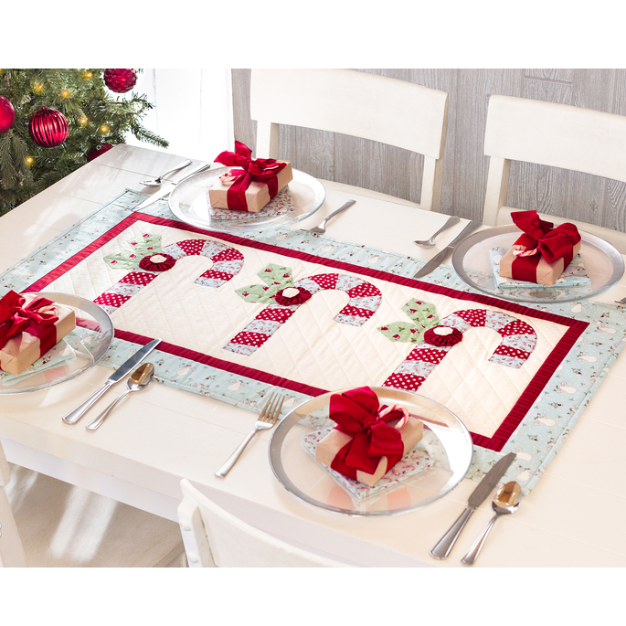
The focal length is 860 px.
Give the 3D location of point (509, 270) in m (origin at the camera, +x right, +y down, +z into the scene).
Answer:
(0.34, -0.07, 1.49)

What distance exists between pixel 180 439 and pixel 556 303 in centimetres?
67

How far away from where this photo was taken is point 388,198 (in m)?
2.17

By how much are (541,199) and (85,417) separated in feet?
5.61

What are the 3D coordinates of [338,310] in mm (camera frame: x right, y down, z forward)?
(43, -5, 1461)

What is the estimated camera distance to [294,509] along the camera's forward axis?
1.09 meters

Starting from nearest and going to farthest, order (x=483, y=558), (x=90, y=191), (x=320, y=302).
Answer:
(x=483, y=558), (x=320, y=302), (x=90, y=191)

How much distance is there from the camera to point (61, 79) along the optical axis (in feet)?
6.90

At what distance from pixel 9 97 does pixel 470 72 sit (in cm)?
125

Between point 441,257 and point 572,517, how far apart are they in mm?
640

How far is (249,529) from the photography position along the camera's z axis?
0.89m

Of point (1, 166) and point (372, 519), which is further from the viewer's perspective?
point (1, 166)

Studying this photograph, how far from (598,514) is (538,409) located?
0.20m

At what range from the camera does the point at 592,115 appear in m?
1.80

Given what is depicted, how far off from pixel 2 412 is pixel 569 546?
31.8 inches

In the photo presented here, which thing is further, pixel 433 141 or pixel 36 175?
pixel 36 175

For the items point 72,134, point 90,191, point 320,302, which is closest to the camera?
point 320,302

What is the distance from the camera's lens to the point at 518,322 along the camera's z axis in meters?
1.42

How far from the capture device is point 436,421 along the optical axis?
1.19 meters

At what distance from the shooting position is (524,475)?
1121 millimetres

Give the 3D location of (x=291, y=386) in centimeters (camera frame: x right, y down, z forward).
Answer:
(-3, 11, 130)

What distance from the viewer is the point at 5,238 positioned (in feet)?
5.55

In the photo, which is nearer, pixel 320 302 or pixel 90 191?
pixel 320 302
